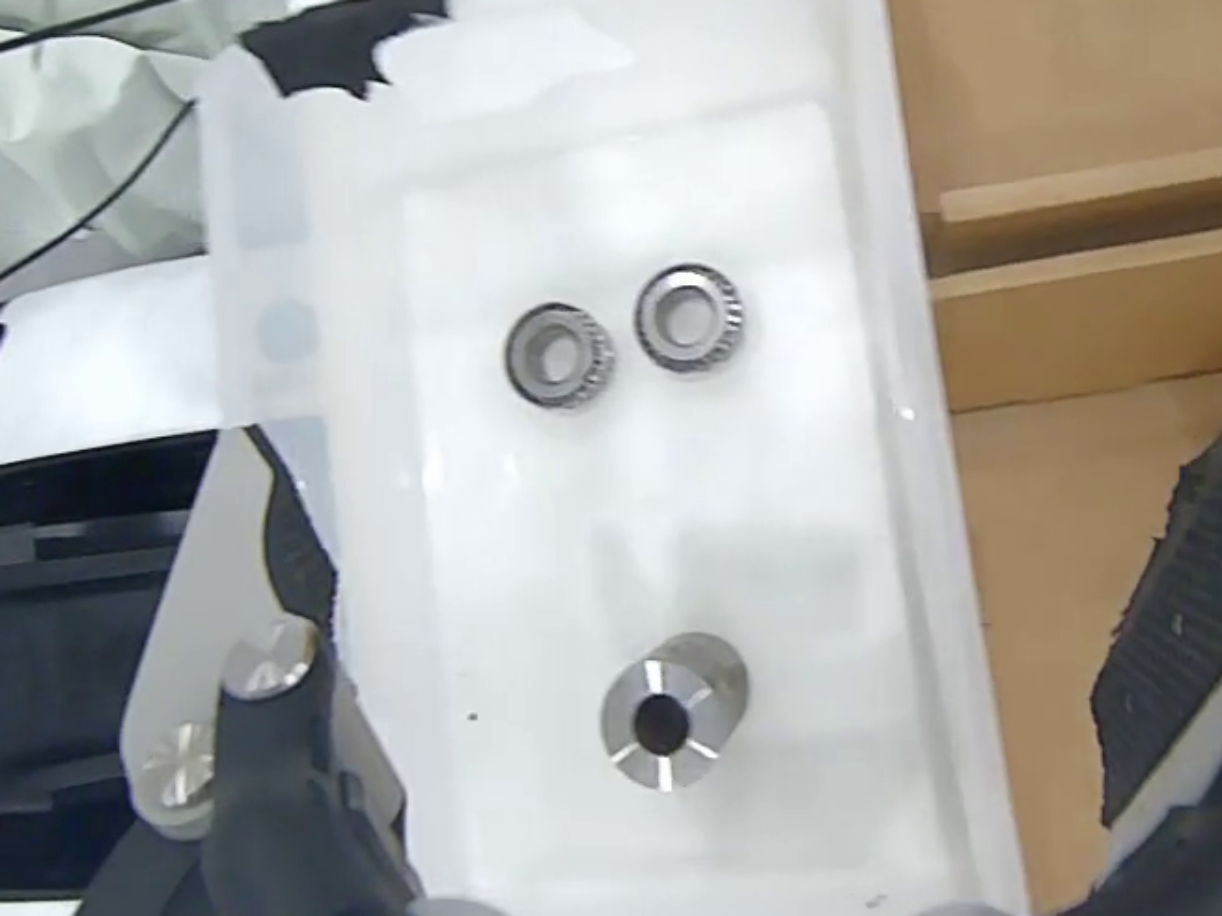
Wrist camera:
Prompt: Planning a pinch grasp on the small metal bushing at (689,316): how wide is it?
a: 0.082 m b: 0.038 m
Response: b: 0.038 m

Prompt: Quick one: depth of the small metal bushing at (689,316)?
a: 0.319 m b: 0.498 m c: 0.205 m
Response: a: 0.319 m

